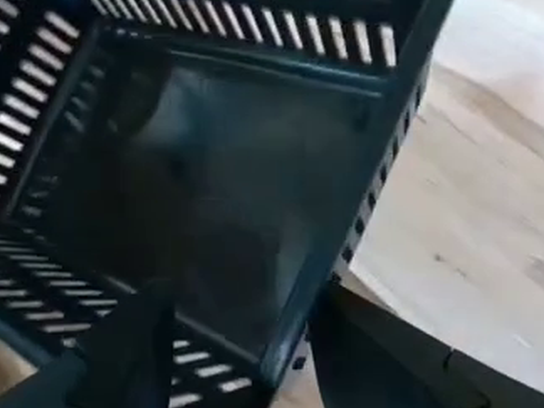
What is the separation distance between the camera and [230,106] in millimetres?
180

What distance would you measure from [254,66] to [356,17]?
0.139 feet

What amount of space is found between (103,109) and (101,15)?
37 mm

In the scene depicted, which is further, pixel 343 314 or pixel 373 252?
pixel 373 252

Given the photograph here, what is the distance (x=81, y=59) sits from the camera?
0.203 m

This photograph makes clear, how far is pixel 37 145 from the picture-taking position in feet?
0.656

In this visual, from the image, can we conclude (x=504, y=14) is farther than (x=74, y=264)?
Yes

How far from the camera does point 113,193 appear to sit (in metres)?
0.186

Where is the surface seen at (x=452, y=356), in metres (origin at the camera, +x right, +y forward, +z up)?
(0.024, 0.076, -0.021)

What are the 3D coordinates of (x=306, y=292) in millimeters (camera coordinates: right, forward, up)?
(6, 103, -17)

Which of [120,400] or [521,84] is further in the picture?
[521,84]

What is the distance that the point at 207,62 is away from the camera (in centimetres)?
18.6

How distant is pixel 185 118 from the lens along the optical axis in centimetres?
18.4

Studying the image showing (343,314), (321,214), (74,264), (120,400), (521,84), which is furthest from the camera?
(521,84)

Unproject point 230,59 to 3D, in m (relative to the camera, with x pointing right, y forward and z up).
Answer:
(-0.014, 0.184, 0.049)

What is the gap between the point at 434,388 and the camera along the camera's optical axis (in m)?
0.066

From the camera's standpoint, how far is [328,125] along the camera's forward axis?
16.8 centimetres

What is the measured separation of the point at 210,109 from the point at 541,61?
0.481 feet

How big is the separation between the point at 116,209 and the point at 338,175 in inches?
3.01

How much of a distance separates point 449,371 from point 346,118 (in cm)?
10.6

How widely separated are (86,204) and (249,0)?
0.089 meters

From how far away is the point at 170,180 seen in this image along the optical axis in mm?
180

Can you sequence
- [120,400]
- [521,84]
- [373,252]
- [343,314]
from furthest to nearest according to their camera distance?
[373,252]
[521,84]
[343,314]
[120,400]
